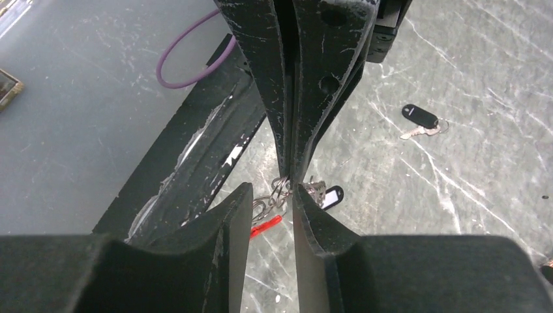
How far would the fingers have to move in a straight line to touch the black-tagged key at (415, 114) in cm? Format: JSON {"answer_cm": 31.0}
